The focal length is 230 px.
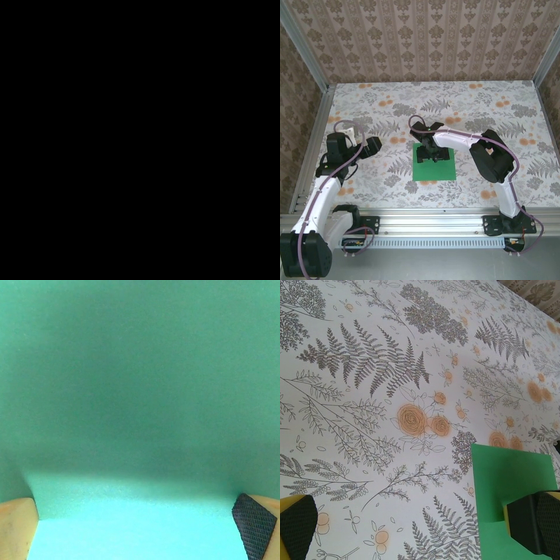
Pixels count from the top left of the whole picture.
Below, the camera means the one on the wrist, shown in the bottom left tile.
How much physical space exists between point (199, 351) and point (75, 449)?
0.178 ft

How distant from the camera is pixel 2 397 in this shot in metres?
0.076

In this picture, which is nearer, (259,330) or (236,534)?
(259,330)

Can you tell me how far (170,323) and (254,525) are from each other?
7.6cm

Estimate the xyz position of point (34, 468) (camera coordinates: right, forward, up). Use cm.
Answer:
(-4.0, 8.6, -1.9)

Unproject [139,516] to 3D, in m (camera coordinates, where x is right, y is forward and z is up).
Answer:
(0.000, 0.095, -0.041)

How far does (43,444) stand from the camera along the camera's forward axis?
0.269ft

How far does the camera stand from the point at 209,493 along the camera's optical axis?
92mm

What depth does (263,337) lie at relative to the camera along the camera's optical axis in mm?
71

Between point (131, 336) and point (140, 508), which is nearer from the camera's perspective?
point (131, 336)

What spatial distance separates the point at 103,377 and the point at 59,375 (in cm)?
1.4

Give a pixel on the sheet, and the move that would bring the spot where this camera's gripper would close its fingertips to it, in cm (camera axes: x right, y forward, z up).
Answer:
(133, 385), offset (-0.1, -1.8, 4.7)

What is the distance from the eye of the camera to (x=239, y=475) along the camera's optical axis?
8.9cm

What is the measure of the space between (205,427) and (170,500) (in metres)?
0.034

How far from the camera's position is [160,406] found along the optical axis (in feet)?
0.257

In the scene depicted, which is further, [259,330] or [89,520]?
[89,520]

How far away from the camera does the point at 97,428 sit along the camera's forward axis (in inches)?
3.16

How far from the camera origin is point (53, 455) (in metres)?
0.084
